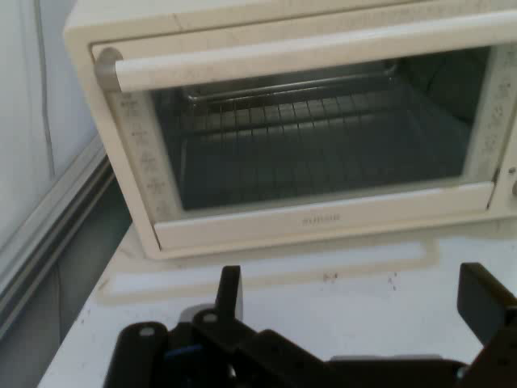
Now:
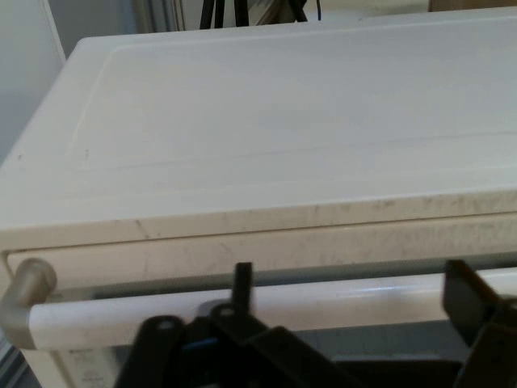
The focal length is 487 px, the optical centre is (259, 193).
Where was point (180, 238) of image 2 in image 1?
[202, 29]
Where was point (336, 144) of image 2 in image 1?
out of view
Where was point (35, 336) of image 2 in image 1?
[120, 78]
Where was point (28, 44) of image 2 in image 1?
out of view
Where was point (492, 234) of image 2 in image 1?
[409, 17]
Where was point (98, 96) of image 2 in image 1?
out of view
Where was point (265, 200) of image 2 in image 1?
out of view
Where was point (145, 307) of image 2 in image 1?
[184, 58]
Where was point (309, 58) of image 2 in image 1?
out of view
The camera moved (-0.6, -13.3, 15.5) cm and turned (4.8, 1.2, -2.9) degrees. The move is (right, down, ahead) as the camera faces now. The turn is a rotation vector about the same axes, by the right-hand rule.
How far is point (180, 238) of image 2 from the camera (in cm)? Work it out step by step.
Match in image 1: (202, 29)
Lens distortion: small
Corrected for the turn = (202, 29) rotated by (-4.8, -1.2, 2.9) degrees = (200, 70)
Shift in y = 70 - 238 = -168 px
Pixels from centre = 70 - 193 = -123 px
Depth = (focal length * move down - pixels from centre * move ahead) / shift = (487 * (-13.3) - (-123) * 15.5) / (-168) = (-6477.1 - (-1906.5)) / (-168) = -4570.6 / (-168) = 27.2 cm
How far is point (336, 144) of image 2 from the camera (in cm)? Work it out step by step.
Match in image 1: out of view, so can't triangulate
Estimated depth ~ 31.4 cm
